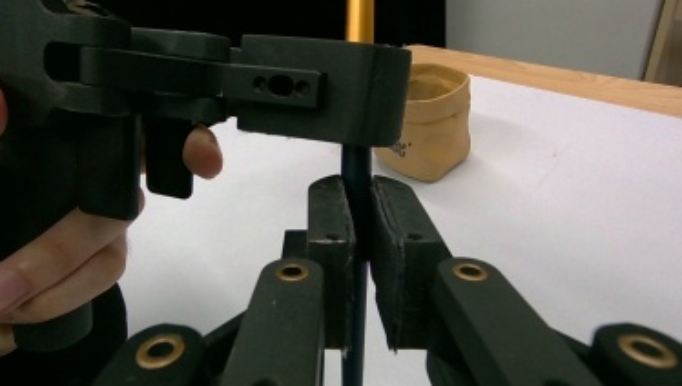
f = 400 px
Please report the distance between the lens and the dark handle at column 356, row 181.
3.4 in

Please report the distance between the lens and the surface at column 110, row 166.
4.5 in

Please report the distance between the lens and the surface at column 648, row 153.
12.2 in

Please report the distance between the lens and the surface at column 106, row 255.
5.5 in

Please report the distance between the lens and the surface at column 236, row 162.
16.7 in

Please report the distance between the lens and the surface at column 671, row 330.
8.1 in

